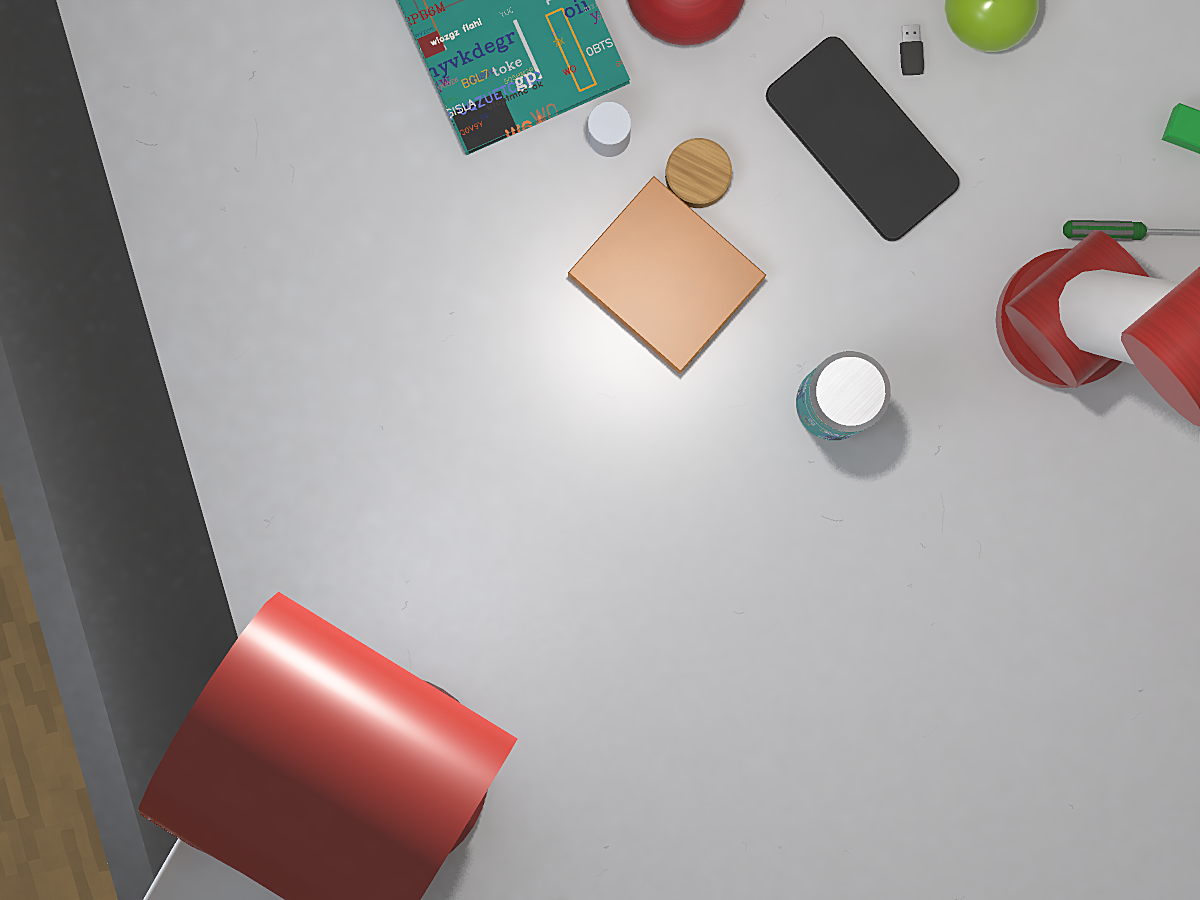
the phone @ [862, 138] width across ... 0.07 meters.
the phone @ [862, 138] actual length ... 0.14 meters.
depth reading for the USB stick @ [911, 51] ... 1.92 meters.
